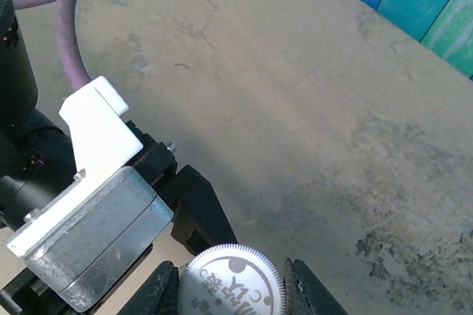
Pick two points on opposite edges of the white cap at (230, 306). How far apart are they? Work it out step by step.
Real span ~ 2.7 cm
Endpoints: (179, 306), (284, 306)
Span in the image = 284 - 179 = 105 px
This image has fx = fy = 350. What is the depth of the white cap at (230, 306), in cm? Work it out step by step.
Depth = focal length * real span / span in the image = 350 * 2.7 / 105 = 9.0 cm
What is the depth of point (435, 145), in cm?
44.5
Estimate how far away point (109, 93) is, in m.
0.120
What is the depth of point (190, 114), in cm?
45.0
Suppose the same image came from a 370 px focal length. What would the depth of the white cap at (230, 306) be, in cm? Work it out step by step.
Depth = focal length * real span / span in the image = 370 * 2.7 / 105 = 9.5 cm
